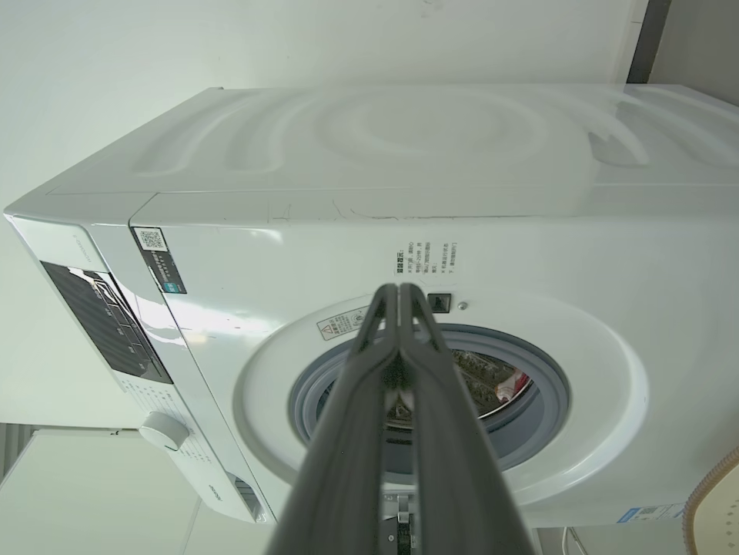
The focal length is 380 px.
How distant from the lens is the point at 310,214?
0.298 meters

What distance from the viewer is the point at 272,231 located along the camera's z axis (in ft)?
0.981

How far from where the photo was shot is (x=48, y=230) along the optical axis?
1.029 ft

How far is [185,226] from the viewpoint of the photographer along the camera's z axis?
0.988 ft

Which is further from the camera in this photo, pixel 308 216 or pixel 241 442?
pixel 241 442

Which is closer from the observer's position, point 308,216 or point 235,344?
point 308,216

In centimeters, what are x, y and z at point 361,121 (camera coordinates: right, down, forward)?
(-1.1, -20.8, 50.4)

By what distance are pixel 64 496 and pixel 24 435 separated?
464 millimetres

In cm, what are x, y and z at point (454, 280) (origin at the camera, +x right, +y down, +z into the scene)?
(7.1, 0.2, 31.8)

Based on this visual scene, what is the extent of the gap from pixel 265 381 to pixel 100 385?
3.930ft

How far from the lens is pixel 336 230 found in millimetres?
295

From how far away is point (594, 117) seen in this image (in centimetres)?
50.4

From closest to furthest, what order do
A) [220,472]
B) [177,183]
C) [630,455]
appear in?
[177,183] < [630,455] < [220,472]

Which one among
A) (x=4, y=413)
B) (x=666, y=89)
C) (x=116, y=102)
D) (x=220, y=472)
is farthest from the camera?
(x=4, y=413)

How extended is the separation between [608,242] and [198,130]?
1.548 feet

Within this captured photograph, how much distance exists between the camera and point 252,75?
781 mm

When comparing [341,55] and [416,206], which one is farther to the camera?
[341,55]

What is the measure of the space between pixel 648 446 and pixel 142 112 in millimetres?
1083

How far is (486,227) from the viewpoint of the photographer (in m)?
0.286

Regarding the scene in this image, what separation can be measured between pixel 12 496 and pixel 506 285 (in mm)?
1832

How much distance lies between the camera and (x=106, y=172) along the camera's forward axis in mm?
379

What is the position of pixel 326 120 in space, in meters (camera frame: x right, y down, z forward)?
(-0.058, -0.211, 0.510)

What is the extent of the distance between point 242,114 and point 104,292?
31.3 centimetres
